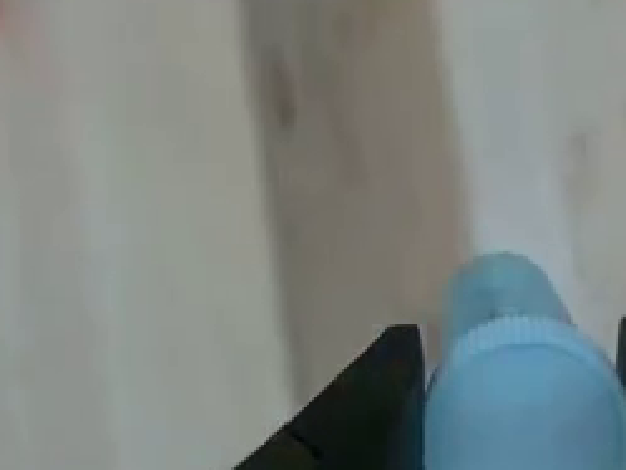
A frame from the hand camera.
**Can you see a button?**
No

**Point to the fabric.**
I can't see the fabric here.

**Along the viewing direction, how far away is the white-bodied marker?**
This image doesn't seem to have a white-bodied marker in it.

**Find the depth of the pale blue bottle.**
Roughly 10.0 centimetres from the viewpoint.

